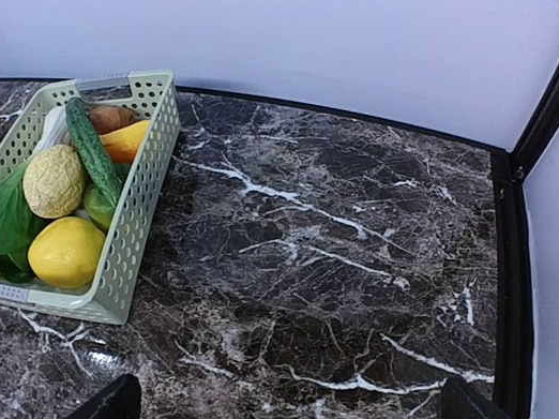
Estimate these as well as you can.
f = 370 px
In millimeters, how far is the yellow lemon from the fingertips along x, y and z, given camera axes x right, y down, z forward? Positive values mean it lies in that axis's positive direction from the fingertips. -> (-204, -16, 196)
